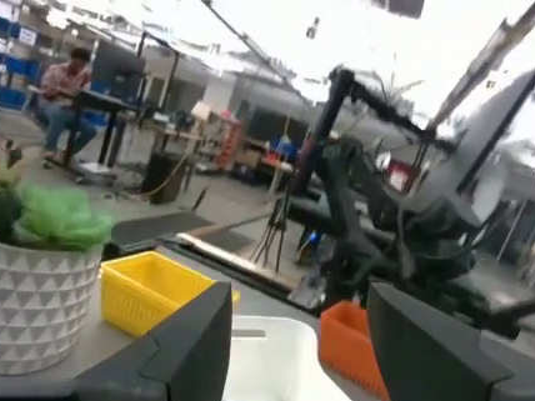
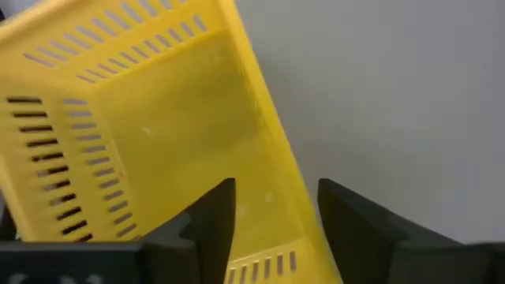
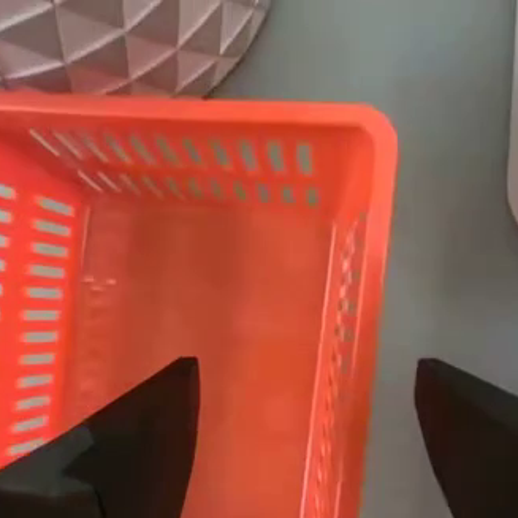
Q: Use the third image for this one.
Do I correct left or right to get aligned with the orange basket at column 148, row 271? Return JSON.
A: {"value": "left"}
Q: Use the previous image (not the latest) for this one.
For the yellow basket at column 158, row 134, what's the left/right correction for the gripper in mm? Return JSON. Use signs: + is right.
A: {"right_mm": -68}
